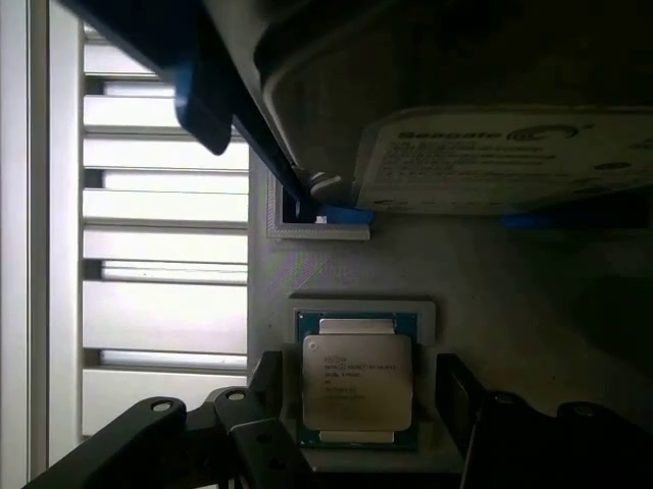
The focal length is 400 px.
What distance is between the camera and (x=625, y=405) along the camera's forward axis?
0.161m

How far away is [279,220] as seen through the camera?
0.126 m

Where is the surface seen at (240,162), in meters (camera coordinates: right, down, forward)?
(-0.036, -0.037, 0.172)

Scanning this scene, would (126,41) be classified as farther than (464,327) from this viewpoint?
No

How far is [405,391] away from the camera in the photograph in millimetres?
151

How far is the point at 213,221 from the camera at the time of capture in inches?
6.82

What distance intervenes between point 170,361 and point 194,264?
0.045 m

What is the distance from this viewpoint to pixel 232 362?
0.176m

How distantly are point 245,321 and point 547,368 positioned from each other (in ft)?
0.416

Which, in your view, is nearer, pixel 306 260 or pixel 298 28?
pixel 298 28

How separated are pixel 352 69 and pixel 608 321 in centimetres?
17.3

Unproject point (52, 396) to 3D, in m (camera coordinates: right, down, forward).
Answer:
(-0.123, 0.066, 0.178)

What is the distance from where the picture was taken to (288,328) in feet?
0.517

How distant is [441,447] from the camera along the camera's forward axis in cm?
16.2

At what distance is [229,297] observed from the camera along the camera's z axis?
0.174m

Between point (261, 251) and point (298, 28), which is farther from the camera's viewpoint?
point (261, 251)

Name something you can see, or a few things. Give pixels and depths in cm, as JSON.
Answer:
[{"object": "cpu", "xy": [356, 383], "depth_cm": 15.1}, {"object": "holder", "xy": [307, 229], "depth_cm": 12.7}]

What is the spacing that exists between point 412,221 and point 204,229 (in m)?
0.088
